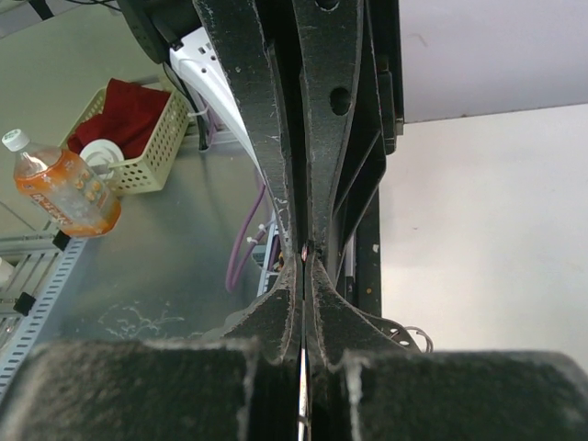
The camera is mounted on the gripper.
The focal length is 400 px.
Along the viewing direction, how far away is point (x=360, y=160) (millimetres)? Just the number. 161
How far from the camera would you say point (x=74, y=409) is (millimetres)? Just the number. 31
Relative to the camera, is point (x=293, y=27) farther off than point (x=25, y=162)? no
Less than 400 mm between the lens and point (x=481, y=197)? no
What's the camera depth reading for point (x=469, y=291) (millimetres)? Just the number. 471
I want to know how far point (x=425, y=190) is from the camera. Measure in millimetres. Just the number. 587
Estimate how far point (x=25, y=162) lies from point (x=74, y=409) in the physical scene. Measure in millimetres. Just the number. 675
